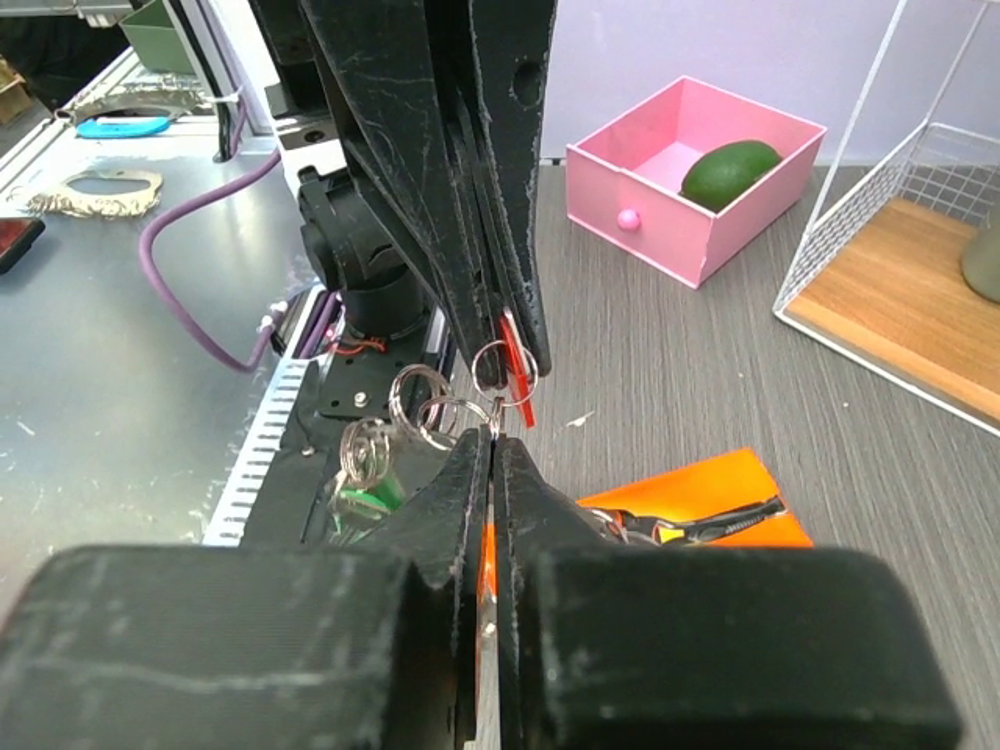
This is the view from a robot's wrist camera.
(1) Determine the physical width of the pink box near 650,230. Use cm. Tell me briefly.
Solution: My estimate is 16.8 cm.
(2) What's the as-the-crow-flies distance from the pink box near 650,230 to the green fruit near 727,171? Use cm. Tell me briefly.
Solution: It comes to 8.0 cm.
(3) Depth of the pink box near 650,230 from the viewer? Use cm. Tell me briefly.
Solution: 50.3 cm, roughly.
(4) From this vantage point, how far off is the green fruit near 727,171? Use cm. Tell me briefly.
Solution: 50.2 cm, roughly.
